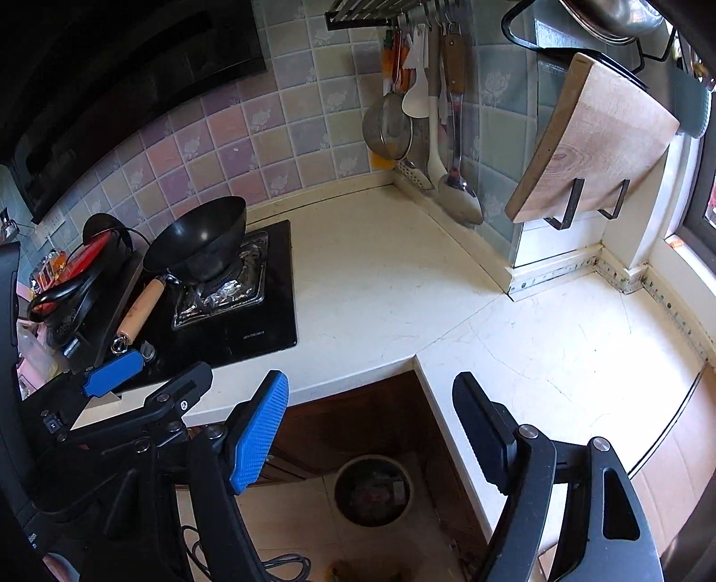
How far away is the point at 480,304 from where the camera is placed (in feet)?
1.355

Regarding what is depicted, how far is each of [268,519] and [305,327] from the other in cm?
90.7

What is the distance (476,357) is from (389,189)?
54.5 cm

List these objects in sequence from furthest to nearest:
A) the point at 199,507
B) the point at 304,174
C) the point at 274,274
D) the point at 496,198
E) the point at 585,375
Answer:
the point at 304,174 → the point at 274,274 → the point at 496,198 → the point at 585,375 → the point at 199,507

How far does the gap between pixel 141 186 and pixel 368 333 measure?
756 mm

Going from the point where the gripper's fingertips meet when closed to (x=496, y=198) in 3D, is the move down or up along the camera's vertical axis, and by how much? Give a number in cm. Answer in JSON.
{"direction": "up", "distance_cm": 20.3}

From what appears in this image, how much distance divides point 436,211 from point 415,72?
0.306 m

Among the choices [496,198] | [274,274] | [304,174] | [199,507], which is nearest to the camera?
[199,507]

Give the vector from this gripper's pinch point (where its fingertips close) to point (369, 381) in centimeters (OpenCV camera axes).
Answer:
(0.5, 7.5, 26.0)

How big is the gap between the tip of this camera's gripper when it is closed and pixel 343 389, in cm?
27.1

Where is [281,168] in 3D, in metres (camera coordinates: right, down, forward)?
(-0.228, -0.368, 0.665)

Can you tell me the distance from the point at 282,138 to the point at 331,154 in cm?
14.4

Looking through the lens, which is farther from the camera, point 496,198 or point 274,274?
point 274,274

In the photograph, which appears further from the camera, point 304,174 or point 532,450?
point 304,174

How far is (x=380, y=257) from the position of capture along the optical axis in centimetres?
52.3

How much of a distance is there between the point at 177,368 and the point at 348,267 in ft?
1.212

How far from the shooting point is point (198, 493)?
1.96 inches

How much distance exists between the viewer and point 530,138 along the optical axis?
258mm

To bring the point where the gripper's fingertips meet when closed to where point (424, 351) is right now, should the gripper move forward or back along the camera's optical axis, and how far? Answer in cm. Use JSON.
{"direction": "forward", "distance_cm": 24.3}

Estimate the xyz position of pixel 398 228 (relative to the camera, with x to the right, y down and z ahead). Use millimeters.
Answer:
(72, -164, 583)

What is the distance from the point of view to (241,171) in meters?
0.633

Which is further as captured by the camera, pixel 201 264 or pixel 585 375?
pixel 201 264

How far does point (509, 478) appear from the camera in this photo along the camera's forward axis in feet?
0.207

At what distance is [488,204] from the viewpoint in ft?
1.325

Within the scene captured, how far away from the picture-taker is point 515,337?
0.361 meters

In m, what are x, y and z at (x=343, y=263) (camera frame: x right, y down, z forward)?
(-0.041, -0.077, 0.524)

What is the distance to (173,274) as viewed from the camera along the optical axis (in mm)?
370
